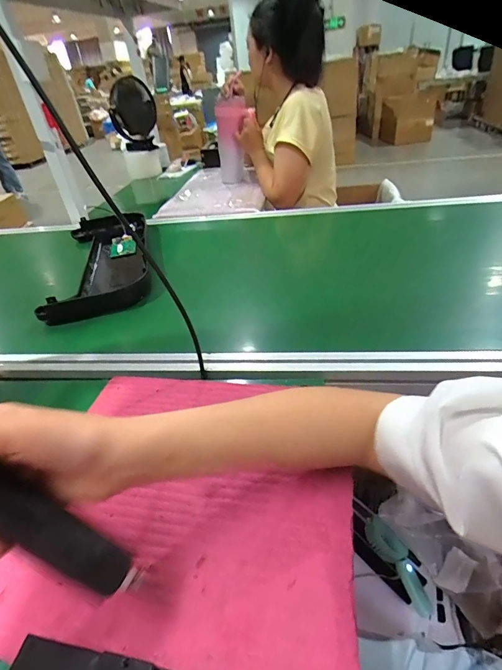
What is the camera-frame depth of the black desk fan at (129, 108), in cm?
149.1
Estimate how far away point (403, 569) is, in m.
0.825
